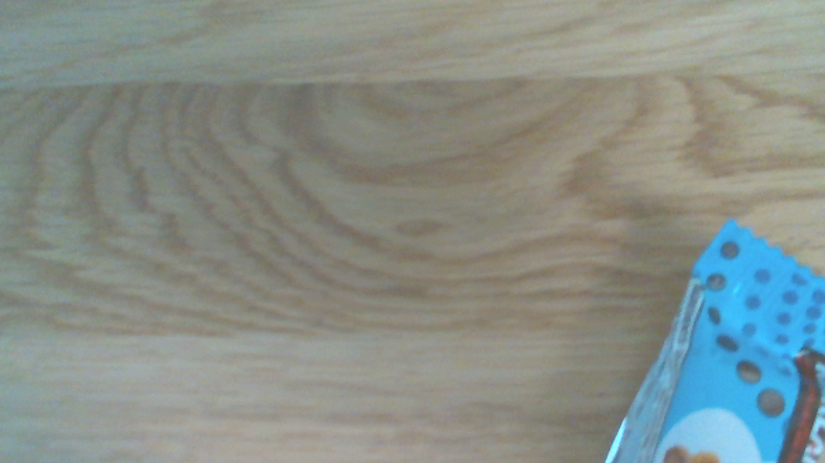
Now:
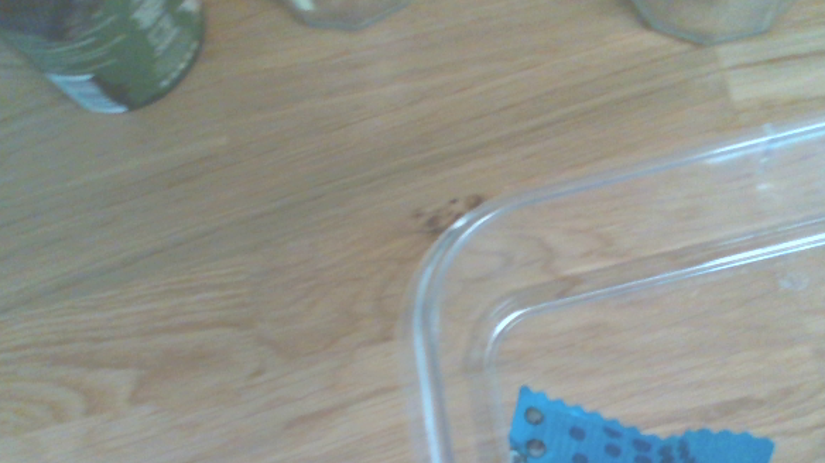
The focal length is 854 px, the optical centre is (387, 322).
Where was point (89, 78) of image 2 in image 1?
out of view
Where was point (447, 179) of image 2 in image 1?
out of view
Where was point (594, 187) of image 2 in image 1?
out of view
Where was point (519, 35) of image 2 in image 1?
out of view
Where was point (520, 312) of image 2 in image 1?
out of view
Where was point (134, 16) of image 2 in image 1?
out of view
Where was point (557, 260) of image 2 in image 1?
out of view
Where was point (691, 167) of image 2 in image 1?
out of view
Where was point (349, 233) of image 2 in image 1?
out of view
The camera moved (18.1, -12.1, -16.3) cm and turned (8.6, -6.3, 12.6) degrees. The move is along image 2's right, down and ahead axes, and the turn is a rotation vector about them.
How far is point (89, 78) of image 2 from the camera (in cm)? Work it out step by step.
In image 1: out of view, so can't triangulate
Depth by eye ≈ 34.4 cm
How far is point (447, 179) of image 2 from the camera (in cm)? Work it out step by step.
In image 1: out of view, so can't triangulate
Depth by eye ≈ 34.4 cm
